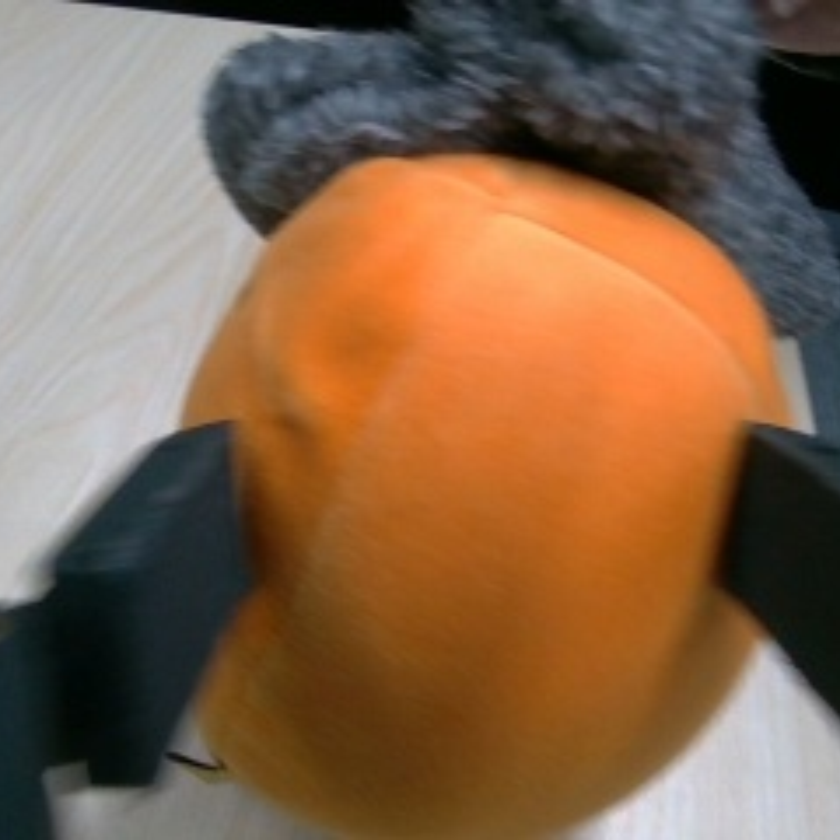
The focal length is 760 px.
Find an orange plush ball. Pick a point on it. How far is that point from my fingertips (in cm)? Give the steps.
Where the fingertips would meet: at (485, 470), depth ≈ 11.4 cm
Orange plush ball: at (488, 369), depth ≈ 9.7 cm
Ahead = object depth − fingertip depth = 9.7 − 11.4 = -1.7 cm
Right of the fingertips ≈ -0.1 cm
Down from the fingertips ≈ -1.4 cm
Total distance = √(ahead² + right² + down²) = √((-1.7)² + (-0.1)² + (-1.4)²) = 2.2 cm
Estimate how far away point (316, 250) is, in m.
0.09
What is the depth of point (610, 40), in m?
0.11
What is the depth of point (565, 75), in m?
0.11
